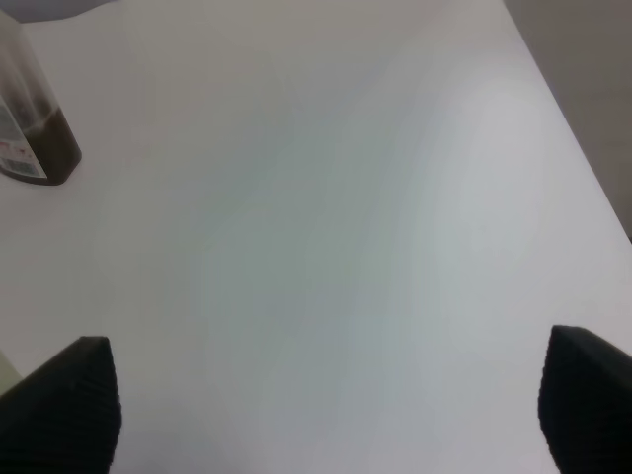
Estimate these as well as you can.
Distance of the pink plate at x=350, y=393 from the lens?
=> I can't find the pink plate in this picture.
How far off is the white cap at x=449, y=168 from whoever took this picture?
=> I can't tell, because I don't see any white cap.
Say the depth of the brown drink at x=54, y=148.
=> 44.4 centimeters
